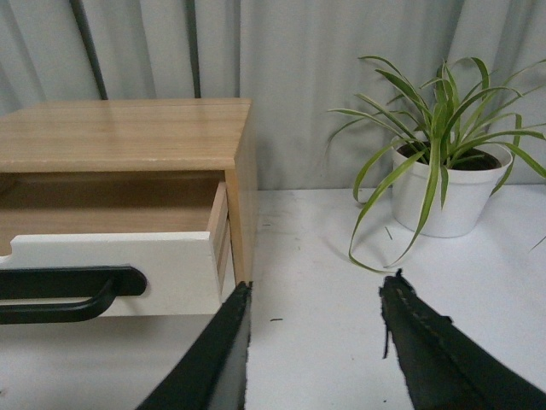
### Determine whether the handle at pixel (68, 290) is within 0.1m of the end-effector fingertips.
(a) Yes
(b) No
b

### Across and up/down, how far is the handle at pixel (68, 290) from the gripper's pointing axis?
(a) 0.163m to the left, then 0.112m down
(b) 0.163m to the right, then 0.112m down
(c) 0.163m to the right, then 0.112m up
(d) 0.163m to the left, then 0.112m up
a

